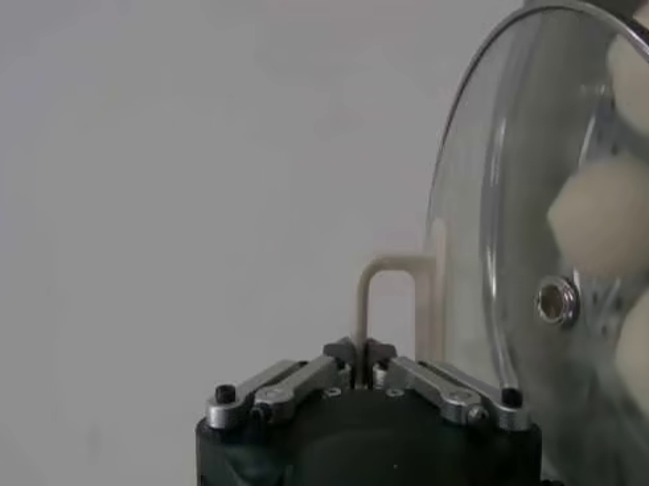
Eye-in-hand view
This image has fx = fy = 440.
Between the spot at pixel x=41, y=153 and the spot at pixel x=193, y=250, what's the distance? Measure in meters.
Straight line: 0.223m.
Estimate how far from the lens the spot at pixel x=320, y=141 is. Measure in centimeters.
53.7cm from the camera.
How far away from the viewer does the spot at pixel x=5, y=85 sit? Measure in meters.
0.540m, roughly.
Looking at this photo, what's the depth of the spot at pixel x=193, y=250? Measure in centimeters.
Somewhere near 53.1cm.
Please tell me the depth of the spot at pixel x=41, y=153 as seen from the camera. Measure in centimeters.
It's 53.6cm away.
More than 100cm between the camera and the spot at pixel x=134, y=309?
No
